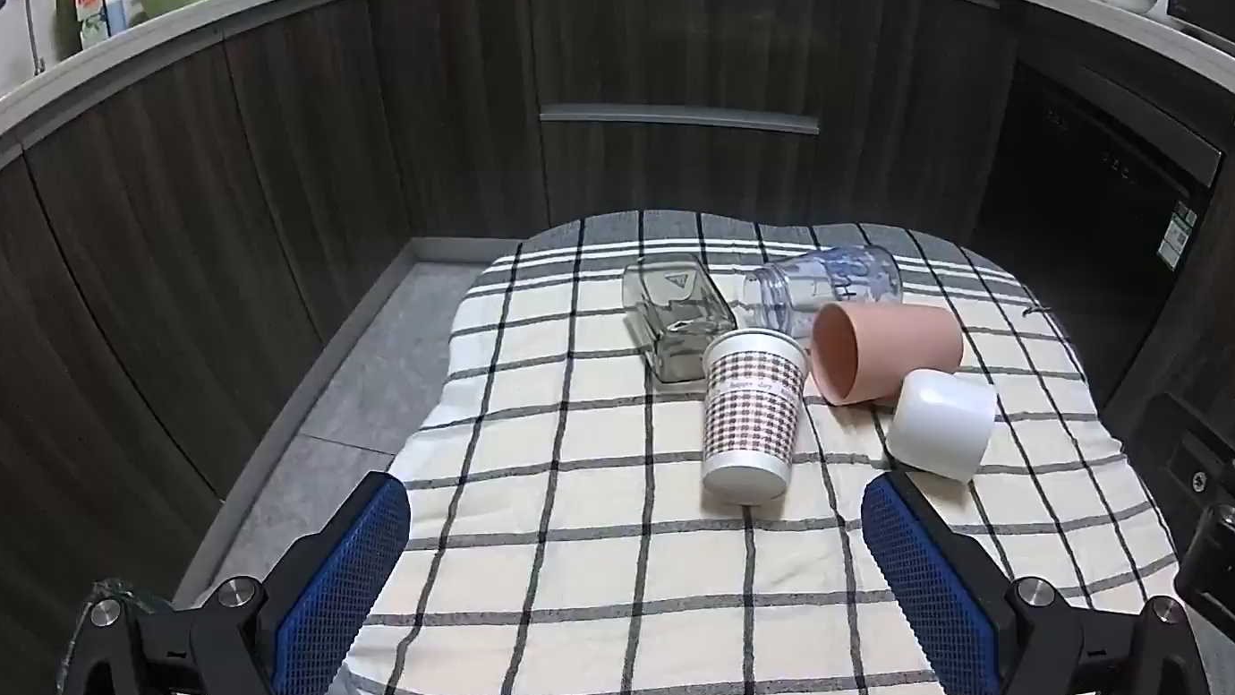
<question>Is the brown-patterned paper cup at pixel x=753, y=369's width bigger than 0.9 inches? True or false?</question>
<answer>true</answer>
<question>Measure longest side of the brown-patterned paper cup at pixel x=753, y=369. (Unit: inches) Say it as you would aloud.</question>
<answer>four inches</answer>
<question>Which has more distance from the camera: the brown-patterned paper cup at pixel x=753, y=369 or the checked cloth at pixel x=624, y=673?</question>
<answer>the brown-patterned paper cup</answer>
